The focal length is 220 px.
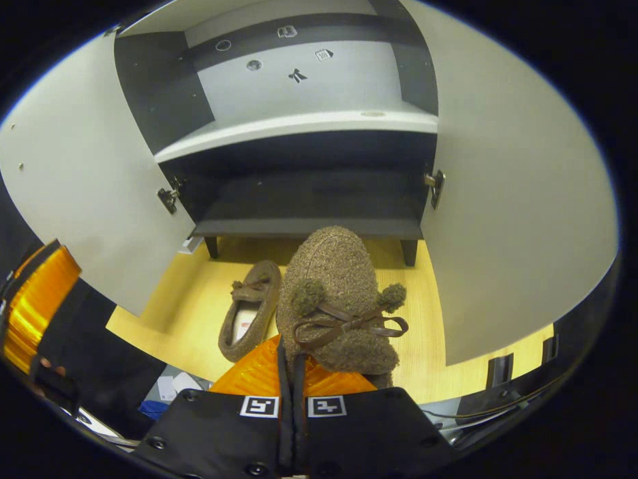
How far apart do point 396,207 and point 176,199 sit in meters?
0.43

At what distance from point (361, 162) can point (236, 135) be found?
37.1cm

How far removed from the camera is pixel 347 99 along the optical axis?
0.41 metres

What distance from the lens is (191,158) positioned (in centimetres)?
39.0

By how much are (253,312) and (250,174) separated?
446 millimetres

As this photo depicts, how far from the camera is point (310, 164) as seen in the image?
0.56 meters

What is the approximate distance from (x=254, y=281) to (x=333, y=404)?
357 millimetres

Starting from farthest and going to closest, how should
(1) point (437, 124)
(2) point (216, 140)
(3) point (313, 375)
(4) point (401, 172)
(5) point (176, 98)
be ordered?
(4) point (401, 172), (5) point (176, 98), (2) point (216, 140), (1) point (437, 124), (3) point (313, 375)

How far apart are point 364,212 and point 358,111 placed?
0.688 feet

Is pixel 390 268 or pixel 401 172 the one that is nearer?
pixel 390 268

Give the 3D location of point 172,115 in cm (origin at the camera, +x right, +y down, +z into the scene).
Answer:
(-30.1, -31.1, 31.2)

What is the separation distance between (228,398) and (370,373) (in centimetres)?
7.5

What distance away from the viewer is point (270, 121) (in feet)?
0.92

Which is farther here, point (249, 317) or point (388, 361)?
point (249, 317)

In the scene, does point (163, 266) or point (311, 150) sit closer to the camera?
point (163, 266)

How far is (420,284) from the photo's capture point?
0.40 metres

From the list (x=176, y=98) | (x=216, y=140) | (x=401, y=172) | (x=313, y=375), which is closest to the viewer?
(x=313, y=375)

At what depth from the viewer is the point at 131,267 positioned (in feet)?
0.82

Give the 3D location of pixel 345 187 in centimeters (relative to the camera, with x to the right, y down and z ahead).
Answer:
(6.3, -13.2, 47.9)

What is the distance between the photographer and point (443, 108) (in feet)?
0.58

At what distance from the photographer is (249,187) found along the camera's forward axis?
53.2 centimetres

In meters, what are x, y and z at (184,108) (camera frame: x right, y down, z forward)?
(-0.294, -0.352, 0.341)

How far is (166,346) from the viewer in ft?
1.04
